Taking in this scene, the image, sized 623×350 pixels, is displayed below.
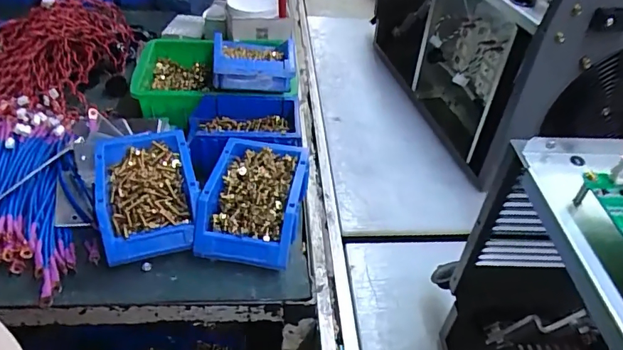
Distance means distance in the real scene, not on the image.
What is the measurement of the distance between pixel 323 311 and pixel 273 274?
0.228 ft

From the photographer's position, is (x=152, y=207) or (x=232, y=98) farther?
(x=232, y=98)

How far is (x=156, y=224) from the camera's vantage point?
497 millimetres

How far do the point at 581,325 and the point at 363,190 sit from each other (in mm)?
332

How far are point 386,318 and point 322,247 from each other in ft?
0.38

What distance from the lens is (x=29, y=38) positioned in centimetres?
65.9

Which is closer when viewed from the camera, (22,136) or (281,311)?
(281,311)

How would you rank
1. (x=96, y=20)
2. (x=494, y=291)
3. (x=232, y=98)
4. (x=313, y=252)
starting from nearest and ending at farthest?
(x=494, y=291) < (x=313, y=252) < (x=232, y=98) < (x=96, y=20)

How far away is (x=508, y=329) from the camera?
1.419 feet

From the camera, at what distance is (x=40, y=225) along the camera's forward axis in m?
0.52

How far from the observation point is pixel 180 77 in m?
0.75

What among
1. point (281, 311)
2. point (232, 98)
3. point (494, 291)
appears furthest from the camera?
point (232, 98)

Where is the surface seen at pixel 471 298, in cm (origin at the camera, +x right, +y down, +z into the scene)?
(15.8, 12.2, 44.4)

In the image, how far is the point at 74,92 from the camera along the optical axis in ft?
2.26

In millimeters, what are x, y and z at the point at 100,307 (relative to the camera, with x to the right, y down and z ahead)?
(-218, 137, 466)

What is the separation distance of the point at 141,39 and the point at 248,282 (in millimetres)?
547

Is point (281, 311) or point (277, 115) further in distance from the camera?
point (277, 115)

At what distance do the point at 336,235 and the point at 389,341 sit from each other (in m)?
0.16

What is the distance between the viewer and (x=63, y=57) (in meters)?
0.69

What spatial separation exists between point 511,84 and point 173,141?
0.44m

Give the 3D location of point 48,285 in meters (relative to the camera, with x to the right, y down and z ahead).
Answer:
(-0.278, 0.117, 0.476)

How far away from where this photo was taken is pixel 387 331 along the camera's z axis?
491mm

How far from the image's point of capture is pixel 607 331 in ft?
1.19
